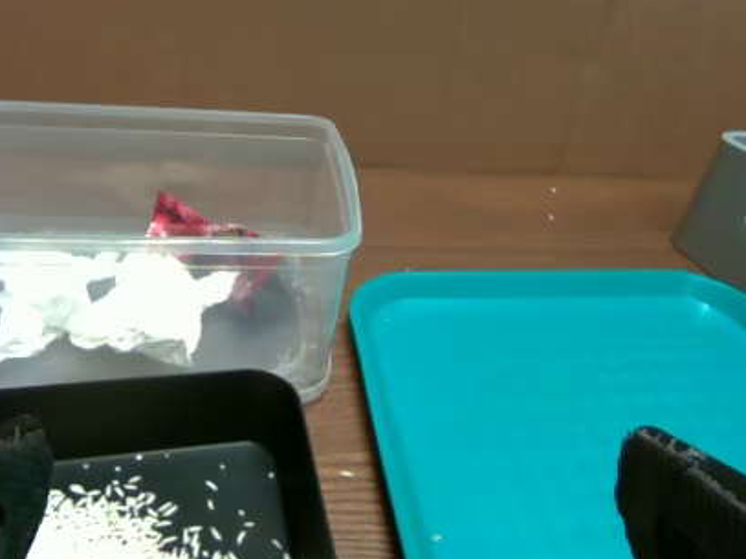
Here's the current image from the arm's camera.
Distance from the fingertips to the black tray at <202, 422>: 0.21 m.
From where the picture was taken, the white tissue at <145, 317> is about 0.30 m away.
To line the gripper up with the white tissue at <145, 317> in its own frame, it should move 0.10 m to the left and 0.10 m down.
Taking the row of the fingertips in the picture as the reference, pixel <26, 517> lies below it.
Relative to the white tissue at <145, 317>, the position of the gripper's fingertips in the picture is lower.
